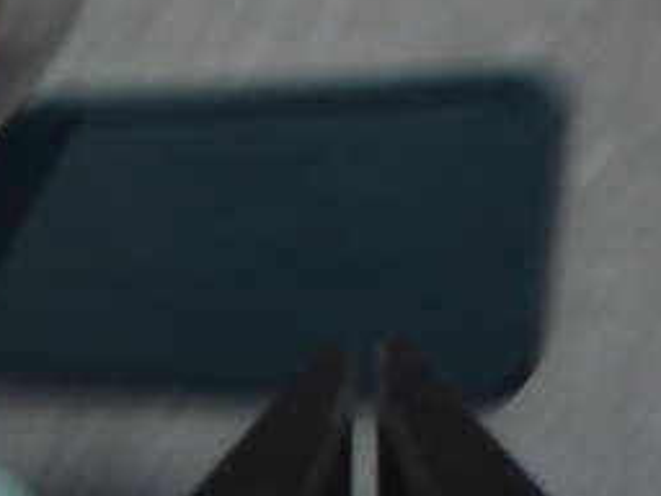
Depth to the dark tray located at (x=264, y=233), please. The z-distance from the camera to the dark tray located at (x=264, y=233) is 46.0 centimeters.
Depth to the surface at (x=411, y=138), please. The z-distance from the camera to the surface at (x=411, y=138) is 47.0 centimeters.
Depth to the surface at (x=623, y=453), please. The z-distance from the camera to the surface at (x=623, y=453) is 35.9 centimeters.
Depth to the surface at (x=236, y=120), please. The z-distance from the camera to the surface at (x=236, y=120) is 51.0 centimeters.
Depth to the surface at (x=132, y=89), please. The z-distance from the camera to the surface at (x=132, y=89) is 55.1 centimeters.
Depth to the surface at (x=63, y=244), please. The z-distance from the camera to the surface at (x=63, y=244) is 49.1 centimeters.
